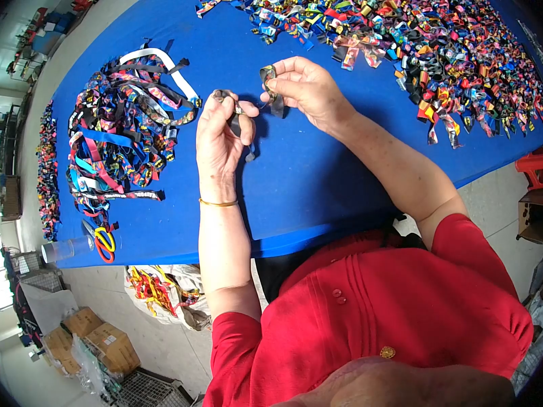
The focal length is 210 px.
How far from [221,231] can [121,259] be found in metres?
0.391

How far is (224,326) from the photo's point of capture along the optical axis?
27.9 centimetres

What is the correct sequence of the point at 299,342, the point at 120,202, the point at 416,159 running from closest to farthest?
the point at 299,342 → the point at 416,159 → the point at 120,202

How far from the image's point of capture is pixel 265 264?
1.586 ft

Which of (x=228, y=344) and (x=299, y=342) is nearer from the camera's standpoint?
(x=299, y=342)

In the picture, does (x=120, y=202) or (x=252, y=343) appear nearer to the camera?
(x=252, y=343)

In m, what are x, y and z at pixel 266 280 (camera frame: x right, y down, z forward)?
(-0.011, 0.188, 0.486)

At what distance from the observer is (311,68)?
0.245 meters

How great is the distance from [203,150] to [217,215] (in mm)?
107

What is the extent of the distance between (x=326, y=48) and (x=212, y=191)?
0.350 metres

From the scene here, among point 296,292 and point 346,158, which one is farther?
point 346,158

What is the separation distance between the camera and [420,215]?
27.8cm

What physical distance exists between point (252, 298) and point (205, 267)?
106 millimetres

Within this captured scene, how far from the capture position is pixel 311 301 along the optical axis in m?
0.249

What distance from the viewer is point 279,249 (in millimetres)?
446

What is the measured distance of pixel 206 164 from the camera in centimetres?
28.9

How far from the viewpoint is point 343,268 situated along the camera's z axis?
10.63 inches

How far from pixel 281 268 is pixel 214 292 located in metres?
0.177

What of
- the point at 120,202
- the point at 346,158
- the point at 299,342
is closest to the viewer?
the point at 299,342

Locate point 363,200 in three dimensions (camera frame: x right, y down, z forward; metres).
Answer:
(0.171, -0.005, 0.360)

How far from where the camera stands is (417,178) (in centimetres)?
24.9

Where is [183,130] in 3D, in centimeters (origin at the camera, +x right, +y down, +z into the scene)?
(-18.2, -15.0, 38.5)

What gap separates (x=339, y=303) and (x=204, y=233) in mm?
239
